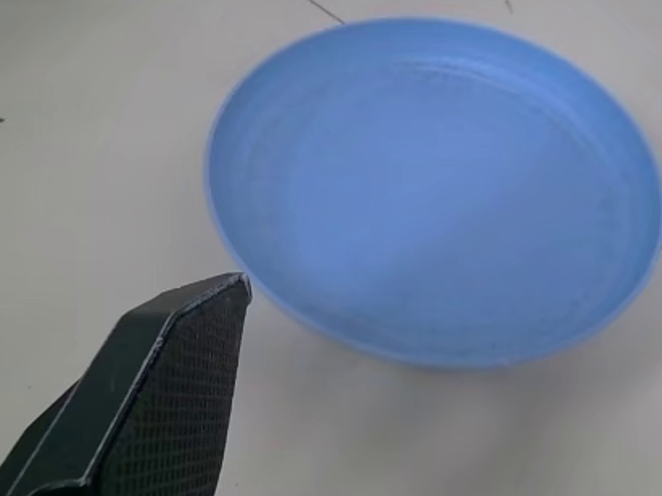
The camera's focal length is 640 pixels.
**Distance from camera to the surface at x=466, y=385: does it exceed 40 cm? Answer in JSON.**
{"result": false}

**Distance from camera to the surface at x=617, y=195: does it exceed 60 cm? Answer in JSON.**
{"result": false}

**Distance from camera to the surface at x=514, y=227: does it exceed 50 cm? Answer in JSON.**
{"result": false}

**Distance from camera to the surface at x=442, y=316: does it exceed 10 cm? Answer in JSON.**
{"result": true}

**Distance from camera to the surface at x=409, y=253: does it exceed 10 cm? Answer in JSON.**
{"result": true}

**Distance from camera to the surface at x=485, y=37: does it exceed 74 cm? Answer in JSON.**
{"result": false}

